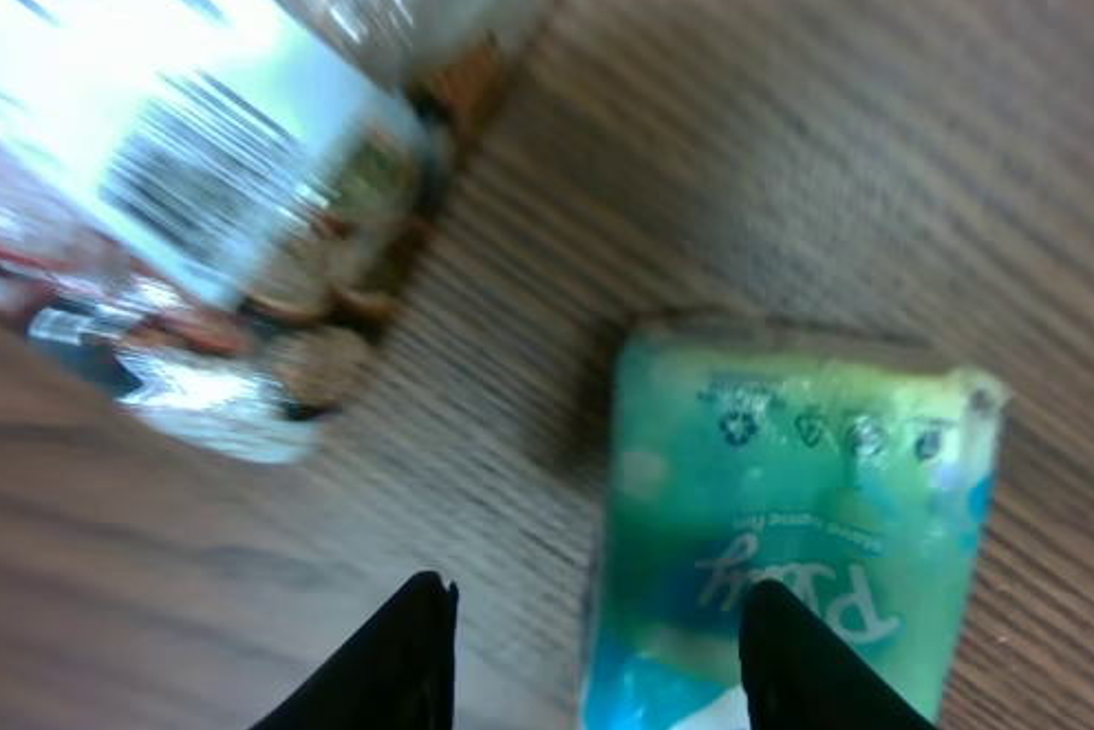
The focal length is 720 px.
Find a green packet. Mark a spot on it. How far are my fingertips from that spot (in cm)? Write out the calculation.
Where the fingertips would meet: at (616, 614), depth ≈ 9.5 cm
Green packet: at (803, 466), depth ≈ 9.7 cm
Ahead = object depth - fingertip depth = 9.7 - 9.5 = 0.2 cm
Right of the fingertips ≈ 2.5 cm
Down from the fingertips ≈ -1.9 cm
Distance = sqrt(ahead^2 + right^2 + down^2) = sqrt(0.2^2 + 2.5^2 + (-1.9)^2) = 3.1 cm
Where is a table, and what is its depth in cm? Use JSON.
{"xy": [978, 137], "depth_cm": 11.0}
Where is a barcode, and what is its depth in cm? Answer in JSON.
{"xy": [197, 155], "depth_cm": 8.4}
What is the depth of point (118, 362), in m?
0.104
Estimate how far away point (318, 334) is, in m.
0.104
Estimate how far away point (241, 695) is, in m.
0.136
